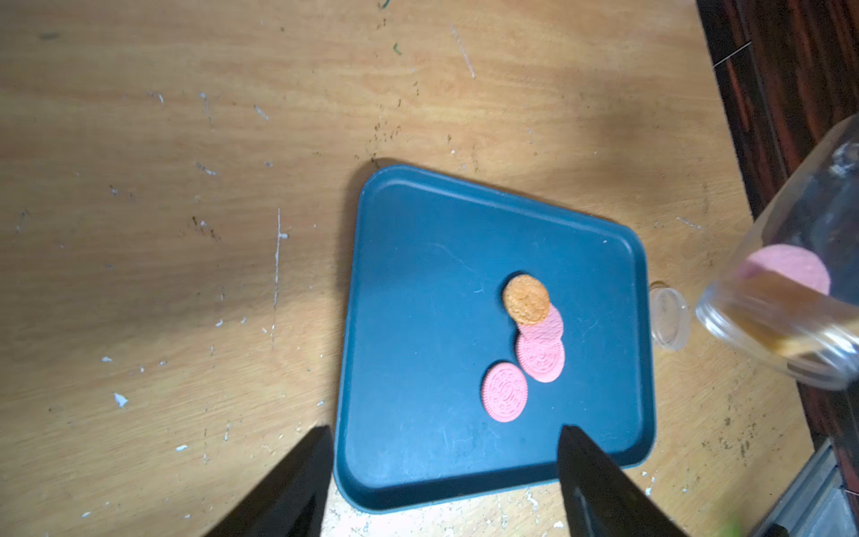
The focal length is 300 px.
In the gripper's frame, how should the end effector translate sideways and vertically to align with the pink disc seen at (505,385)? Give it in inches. 2.1 inches right, 3.9 inches down.
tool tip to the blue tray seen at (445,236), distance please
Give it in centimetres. 16.9 centimetres.
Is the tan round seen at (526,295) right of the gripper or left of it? Right.
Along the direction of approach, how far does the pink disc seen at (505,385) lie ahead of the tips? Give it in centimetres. 11.8 centimetres.
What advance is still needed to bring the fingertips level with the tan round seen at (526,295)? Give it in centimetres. 16.1 centimetres.
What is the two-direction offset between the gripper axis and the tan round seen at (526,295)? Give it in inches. 2.9 inches right, 1.8 inches down.
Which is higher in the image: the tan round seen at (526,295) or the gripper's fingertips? The tan round seen at (526,295).
